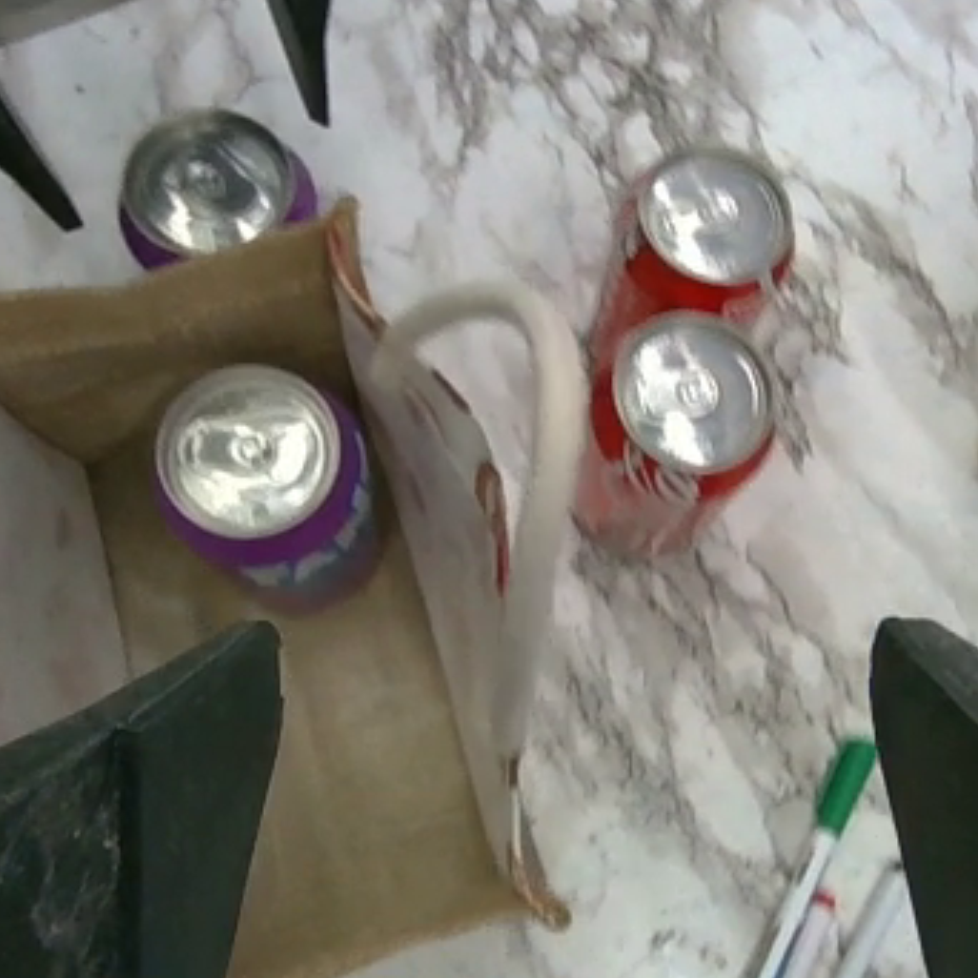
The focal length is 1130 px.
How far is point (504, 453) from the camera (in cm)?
47.4
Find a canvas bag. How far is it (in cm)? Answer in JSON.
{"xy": [55, 587], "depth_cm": 38.2}
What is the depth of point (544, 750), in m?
0.443
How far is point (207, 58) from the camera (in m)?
0.502
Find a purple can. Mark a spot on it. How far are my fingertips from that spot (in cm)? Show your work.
Where the fingertips would meet: pixel (577, 638), depth ~ 14.9 cm
Purple can: pixel (258, 453), depth ~ 34.3 cm
Ahead = object depth - fingertip depth = 34.3 - 14.9 = 19.4 cm
Right of the fingertips ~ -10.6 cm
Down from the fingertips ~ -3.2 cm
Distance = sqrt(ahead**2 + right**2 + down**2) = sqrt(19.4**2 + (-10.6)**2 + (-3.2)**2) = 22.3 cm
